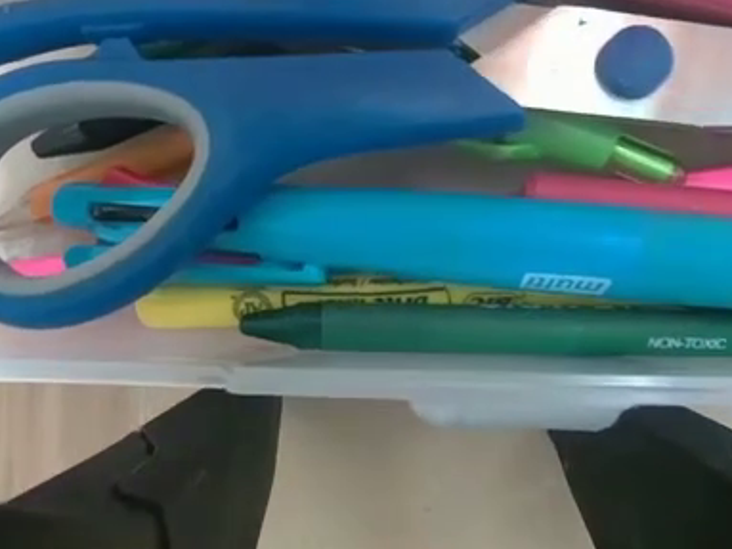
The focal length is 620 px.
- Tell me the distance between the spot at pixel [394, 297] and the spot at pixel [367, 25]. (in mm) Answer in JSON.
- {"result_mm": 36}
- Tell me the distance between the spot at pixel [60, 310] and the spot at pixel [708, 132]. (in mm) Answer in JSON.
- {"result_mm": 88}
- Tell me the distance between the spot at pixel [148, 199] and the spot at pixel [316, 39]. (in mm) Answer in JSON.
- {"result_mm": 31}
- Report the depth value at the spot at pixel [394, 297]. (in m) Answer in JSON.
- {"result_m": 0.088}
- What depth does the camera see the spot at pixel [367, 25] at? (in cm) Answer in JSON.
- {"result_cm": 8.0}
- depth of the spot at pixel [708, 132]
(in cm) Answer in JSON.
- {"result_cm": 8.7}
